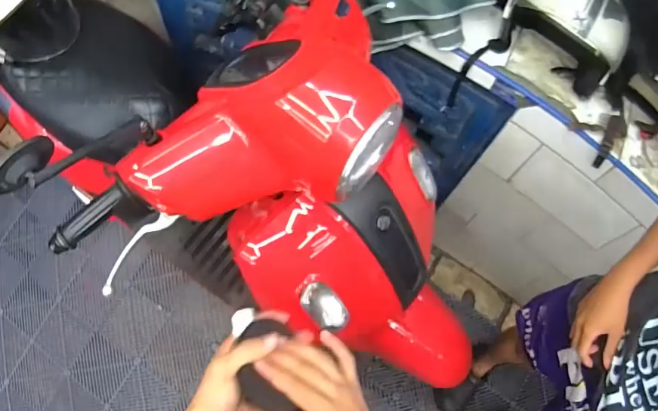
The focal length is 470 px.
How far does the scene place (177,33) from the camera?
142.4 centimetres

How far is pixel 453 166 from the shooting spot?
1287mm

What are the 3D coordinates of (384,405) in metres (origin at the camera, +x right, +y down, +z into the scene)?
(0.199, 0.642, 1.424)

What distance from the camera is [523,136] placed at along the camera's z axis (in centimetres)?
95.8

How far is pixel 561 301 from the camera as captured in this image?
806 millimetres

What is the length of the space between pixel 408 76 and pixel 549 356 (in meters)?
0.69

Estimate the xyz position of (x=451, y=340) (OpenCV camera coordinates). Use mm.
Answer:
(285, 295, 1006)

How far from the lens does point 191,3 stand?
129.3 centimetres

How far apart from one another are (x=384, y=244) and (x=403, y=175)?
0.407 ft

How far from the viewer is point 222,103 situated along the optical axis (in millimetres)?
543

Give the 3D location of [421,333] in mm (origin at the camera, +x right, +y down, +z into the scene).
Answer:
(210, 273, 985)

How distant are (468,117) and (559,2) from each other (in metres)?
0.41

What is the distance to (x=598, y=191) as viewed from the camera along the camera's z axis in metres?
0.91

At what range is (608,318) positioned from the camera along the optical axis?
595mm

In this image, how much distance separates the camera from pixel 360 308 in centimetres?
100.3

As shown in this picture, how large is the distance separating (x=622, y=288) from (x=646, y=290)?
0.04 metres
